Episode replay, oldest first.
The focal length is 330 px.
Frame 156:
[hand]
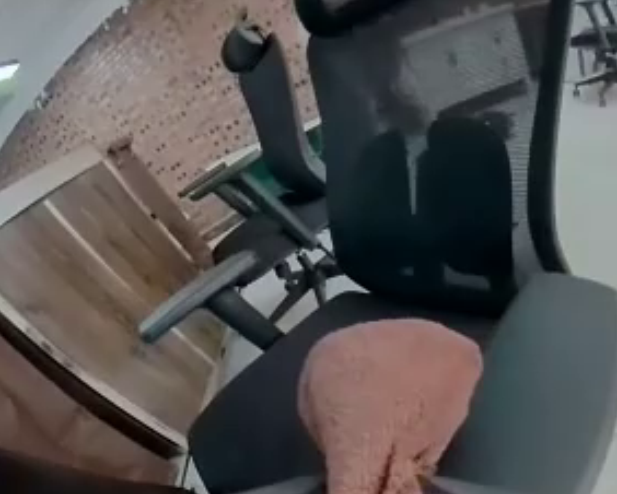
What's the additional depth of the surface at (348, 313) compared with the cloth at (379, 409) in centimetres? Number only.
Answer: 54.6
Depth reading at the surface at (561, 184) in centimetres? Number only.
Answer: 125.3
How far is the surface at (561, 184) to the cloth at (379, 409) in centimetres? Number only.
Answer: 165.3
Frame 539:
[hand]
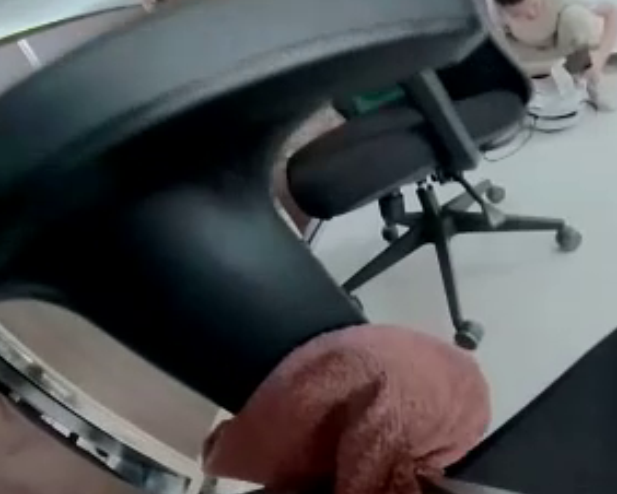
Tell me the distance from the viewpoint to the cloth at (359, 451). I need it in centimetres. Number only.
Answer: 7.8
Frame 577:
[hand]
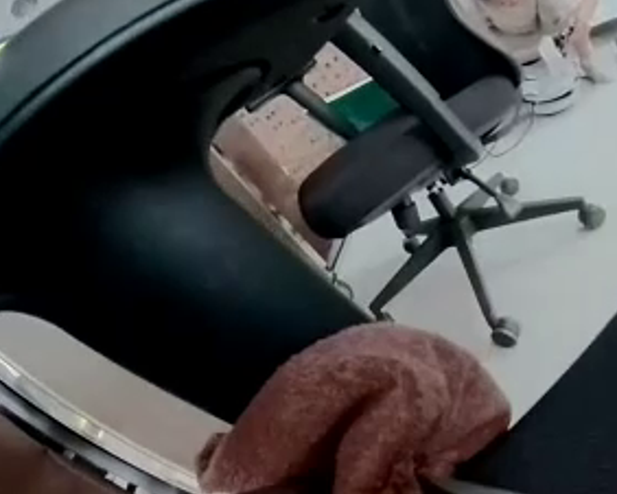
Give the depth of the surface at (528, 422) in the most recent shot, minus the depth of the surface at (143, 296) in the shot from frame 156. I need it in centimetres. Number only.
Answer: -104.8
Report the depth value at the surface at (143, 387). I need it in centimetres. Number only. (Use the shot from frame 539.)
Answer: 57.0
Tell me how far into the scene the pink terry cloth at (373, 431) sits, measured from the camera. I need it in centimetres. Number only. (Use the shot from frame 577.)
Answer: 8.2
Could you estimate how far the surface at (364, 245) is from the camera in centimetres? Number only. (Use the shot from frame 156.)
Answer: 63.1
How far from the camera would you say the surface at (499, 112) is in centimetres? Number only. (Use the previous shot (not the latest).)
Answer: 55.6
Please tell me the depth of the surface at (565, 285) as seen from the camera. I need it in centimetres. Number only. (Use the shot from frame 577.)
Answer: 59.4
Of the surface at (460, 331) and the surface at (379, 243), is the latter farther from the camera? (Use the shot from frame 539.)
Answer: yep
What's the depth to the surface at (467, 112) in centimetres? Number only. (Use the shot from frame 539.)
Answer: 56.0
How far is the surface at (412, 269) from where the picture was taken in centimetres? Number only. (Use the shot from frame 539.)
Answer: 99.6
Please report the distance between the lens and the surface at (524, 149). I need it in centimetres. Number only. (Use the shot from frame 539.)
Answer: 123.0
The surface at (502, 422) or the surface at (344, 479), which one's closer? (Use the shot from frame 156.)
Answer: surface at (344, 479)
